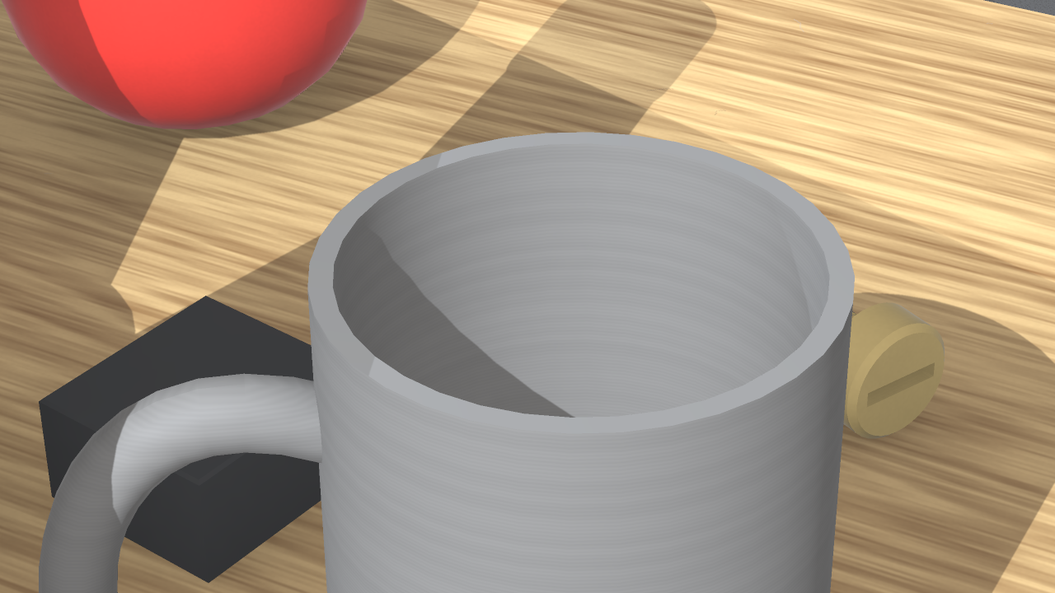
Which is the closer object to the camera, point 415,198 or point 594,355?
point 415,198

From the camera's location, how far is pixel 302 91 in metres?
0.534

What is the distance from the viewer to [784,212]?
323 mm

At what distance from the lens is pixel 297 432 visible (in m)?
0.312

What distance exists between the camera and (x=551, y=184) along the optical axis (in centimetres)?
33.8

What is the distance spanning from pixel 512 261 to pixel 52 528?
0.070m

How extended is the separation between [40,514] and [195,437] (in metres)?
0.133

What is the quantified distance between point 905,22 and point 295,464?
0.712ft

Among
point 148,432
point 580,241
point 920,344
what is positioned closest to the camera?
point 148,432

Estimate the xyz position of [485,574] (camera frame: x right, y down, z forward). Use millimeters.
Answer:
(-5, 32, 296)

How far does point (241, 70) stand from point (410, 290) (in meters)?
0.184

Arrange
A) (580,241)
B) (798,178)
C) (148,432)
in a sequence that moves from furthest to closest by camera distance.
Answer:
(798,178)
(580,241)
(148,432)

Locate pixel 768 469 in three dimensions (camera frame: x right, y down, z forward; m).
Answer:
(0.028, 0.020, 0.295)

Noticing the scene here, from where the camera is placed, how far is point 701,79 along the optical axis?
559 millimetres

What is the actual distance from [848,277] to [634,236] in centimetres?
4.2

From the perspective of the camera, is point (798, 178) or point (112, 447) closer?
point (112, 447)

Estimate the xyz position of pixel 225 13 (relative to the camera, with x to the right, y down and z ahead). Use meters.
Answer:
(-0.059, -0.055, 0.500)

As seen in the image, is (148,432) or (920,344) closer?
(148,432)

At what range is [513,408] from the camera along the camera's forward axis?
35.7 cm

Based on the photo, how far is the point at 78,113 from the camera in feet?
1.799

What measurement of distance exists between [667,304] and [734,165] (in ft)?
0.082

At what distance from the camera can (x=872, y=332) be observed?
44.0 cm

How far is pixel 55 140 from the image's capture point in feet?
1.768
